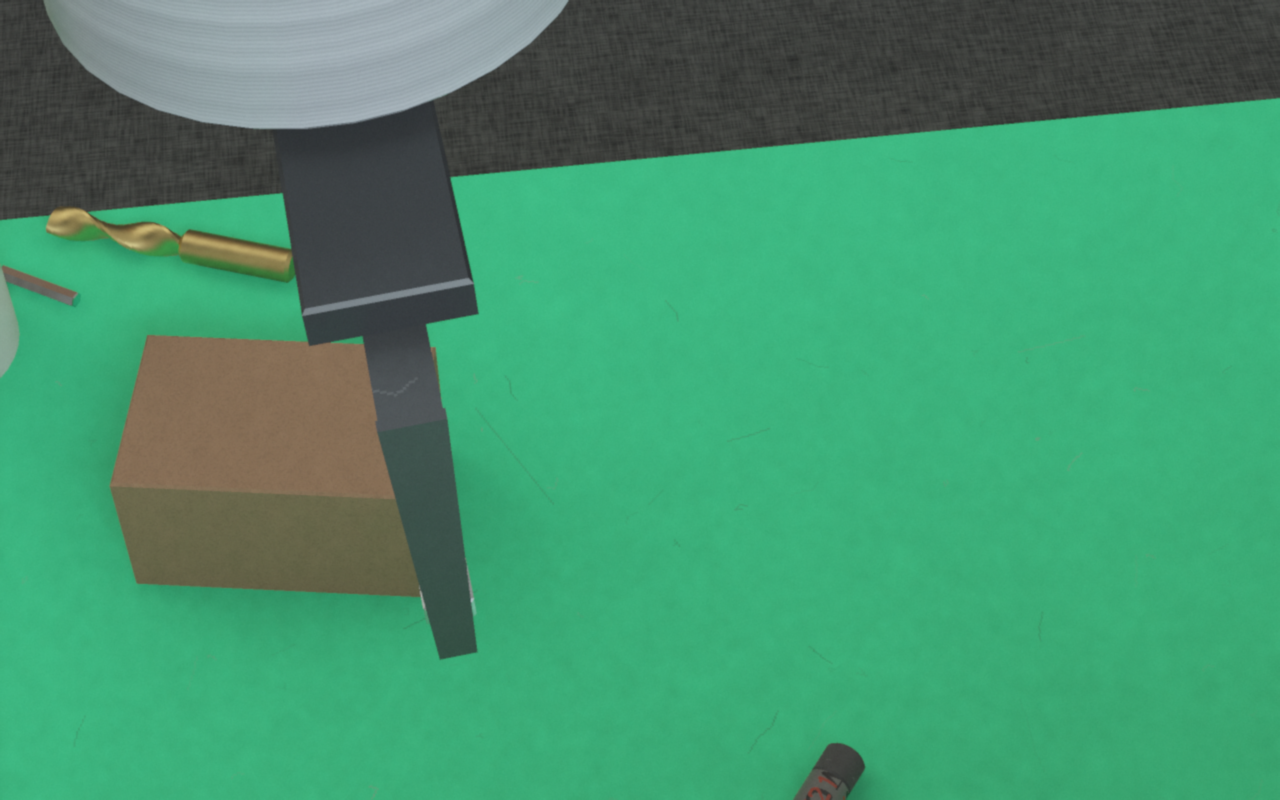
Judging by eye, the box seen at (258, 470) is 761 millimeters from the camera.
The range from the camera to the surface at (460, 324) is 865 millimeters.
The surface at (263, 528) has a depth from the camera of 770 millimeters.
The depth of the surface at (201, 379) is 784 millimeters.
From the viewpoint of this photo, the surface at (255, 122) is 296 millimeters away.
The distance from the camera to the surface at (252, 405) is 777 millimeters.
